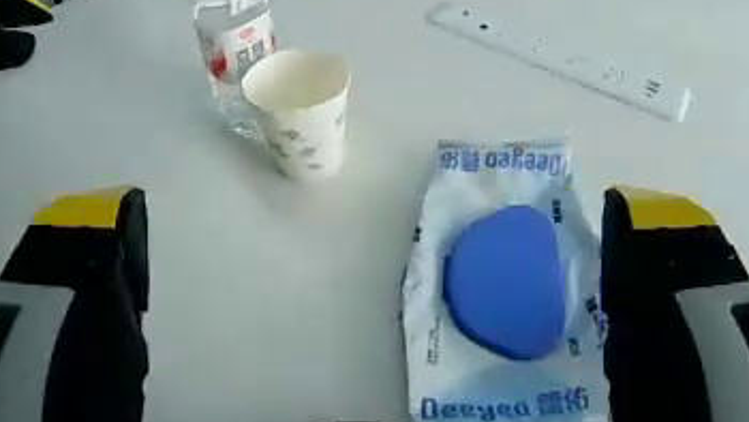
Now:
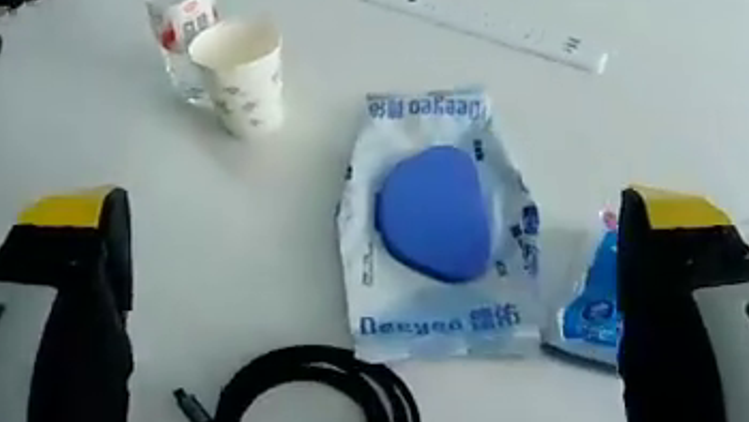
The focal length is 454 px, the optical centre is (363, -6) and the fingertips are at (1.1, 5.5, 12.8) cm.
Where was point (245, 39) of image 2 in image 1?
[307, 79]
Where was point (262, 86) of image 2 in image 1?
[323, 129]
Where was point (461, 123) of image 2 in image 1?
[540, 179]
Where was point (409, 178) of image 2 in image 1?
[482, 241]
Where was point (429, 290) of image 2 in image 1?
[496, 369]
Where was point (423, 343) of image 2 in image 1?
out of view
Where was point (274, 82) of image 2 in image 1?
[338, 124]
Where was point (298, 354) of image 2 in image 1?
out of view
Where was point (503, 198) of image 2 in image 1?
[580, 266]
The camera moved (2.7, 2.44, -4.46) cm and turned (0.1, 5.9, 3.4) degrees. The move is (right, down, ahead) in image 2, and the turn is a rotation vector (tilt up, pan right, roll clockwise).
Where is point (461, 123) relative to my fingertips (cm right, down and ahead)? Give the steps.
Match in image 1: (540, 179)
Lens distortion: too large to triangulate
Depth by eye ≈ 35.3 cm
Right of the camera ≈ 7.9 cm
Down from the camera ≈ 10.5 cm
Offset = (right, down, depth) − fingertips = (7.9, 10.5, 35.3) − (1.1, 5.5, 12.8) = (6.8, 5.0, 22.5) cm
Between the fingers? no
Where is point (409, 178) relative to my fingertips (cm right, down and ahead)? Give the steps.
Match in image 1: (482, 241)
Lens distortion: too large to triangulate
Depth by eye ≈ 30.8 cm
Right of the camera ≈ 3.3 cm
Down from the camera ≈ 13.3 cm
Offset = (right, down, depth) − fingertips = (3.3, 13.3, 30.8) − (1.1, 5.5, 12.8) = (2.2, 7.8, 18.0) cm
Between the fingers? no
